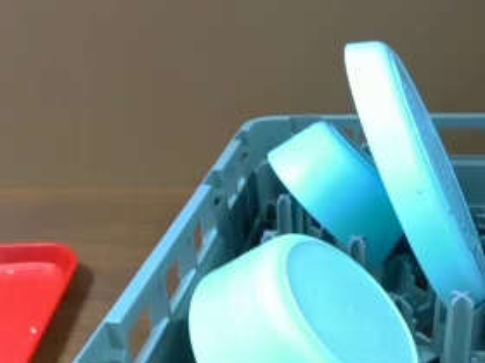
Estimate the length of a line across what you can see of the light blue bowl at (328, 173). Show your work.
Physical size ≈ 10.3 cm
Edges: (291, 138), (395, 241)
Apparent size = √((395 − 291)² + (241 − 138)²) = 146 px
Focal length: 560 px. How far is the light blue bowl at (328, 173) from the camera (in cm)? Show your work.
Distance from the camera = focal length × physical size / apparent size = 560 × 10.3 / 146 = 39.5 cm
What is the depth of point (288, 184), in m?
0.39
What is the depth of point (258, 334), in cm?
24.0
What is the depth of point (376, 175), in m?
0.38
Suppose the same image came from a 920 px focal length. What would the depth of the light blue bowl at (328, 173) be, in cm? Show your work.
Distance from the camera = focal length × physical size / apparent size = 920 × 10.3 / 146 = 64.9 cm
